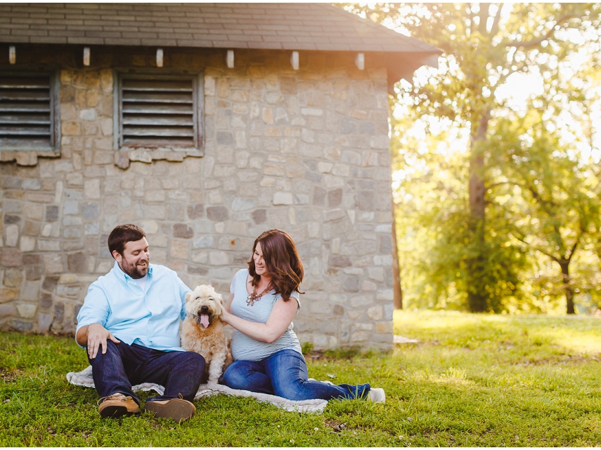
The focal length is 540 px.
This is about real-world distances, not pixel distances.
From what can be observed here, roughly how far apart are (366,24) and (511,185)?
1257 cm

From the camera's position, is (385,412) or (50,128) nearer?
(385,412)

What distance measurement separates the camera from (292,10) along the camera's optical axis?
7433 millimetres

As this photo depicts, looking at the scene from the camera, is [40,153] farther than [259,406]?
Yes

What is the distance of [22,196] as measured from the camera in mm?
6561

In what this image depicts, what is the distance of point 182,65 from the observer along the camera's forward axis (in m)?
6.71

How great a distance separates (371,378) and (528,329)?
15.5 feet

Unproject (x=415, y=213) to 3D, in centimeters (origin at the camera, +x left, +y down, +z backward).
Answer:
(-431, -43, -2029)

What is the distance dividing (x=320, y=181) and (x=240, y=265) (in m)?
1.45

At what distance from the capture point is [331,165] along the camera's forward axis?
6.86m

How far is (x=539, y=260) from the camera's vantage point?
20.2m

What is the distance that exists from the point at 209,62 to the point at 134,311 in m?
3.72

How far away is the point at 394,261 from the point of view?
53.0 feet

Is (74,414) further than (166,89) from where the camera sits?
No

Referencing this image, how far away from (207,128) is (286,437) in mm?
4280

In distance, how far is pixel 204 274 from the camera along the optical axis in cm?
664

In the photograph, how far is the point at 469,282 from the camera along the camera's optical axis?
1724 centimetres

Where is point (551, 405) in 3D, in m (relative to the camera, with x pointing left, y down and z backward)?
(-2.02, 1.45, -4.36)

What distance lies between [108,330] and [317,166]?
142 inches

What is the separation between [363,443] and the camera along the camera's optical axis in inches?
135

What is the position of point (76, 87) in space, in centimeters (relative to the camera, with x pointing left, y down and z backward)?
(276, -170, -664)
